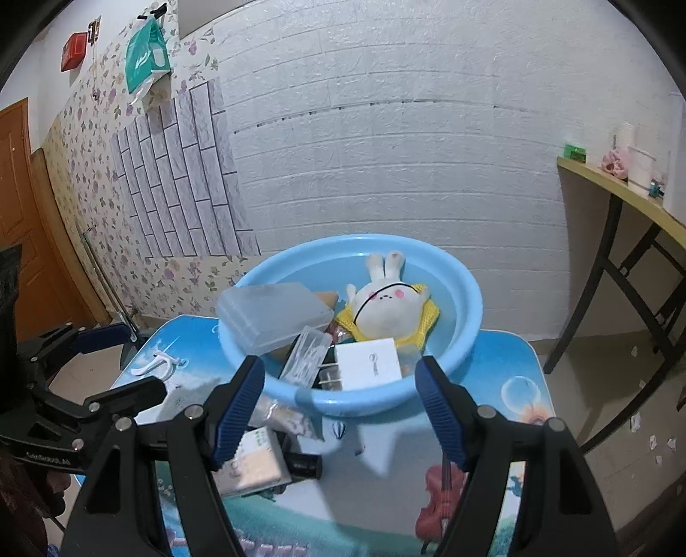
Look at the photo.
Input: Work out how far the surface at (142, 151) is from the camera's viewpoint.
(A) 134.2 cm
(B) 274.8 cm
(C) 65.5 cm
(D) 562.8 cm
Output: C
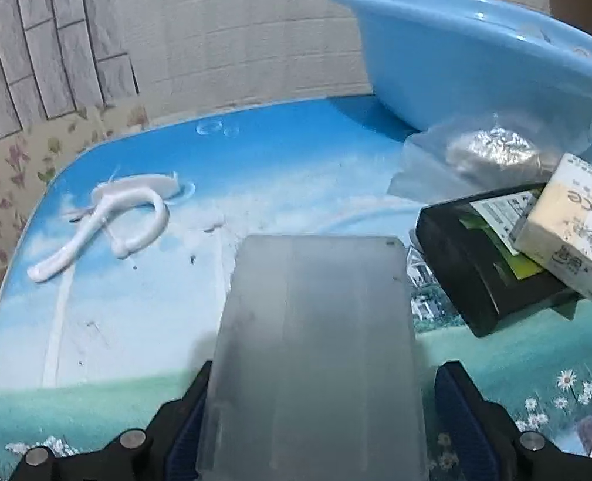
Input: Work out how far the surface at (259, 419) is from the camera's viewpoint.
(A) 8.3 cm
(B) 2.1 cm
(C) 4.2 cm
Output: A
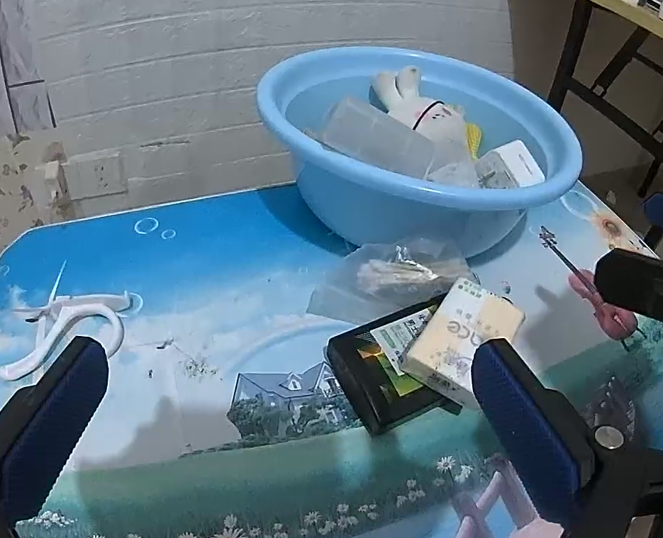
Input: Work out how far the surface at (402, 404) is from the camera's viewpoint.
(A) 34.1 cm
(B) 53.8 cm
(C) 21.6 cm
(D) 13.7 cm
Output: C
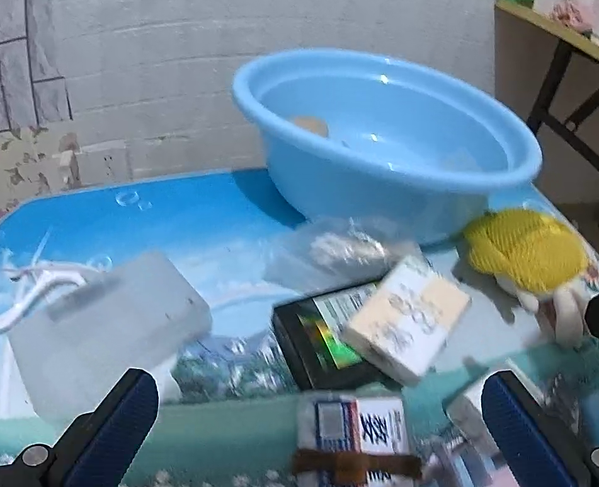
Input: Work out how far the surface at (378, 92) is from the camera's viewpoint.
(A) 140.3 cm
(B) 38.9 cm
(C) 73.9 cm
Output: B
